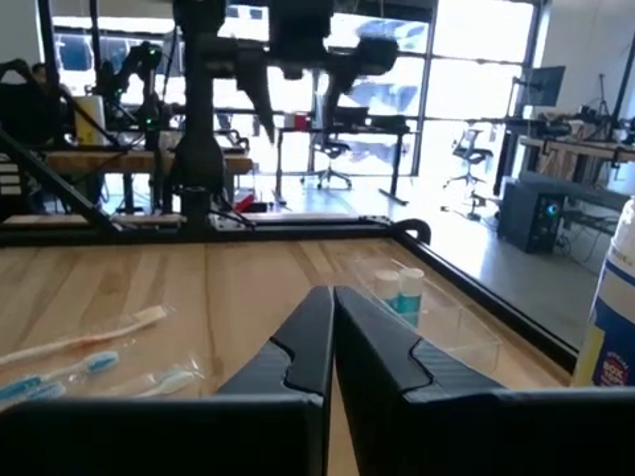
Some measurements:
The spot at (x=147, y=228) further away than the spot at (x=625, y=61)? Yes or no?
no
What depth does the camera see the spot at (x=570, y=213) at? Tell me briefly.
I'd say 3.3 meters.
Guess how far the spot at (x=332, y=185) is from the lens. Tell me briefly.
4.7 meters.
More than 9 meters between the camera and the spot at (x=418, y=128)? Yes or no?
no
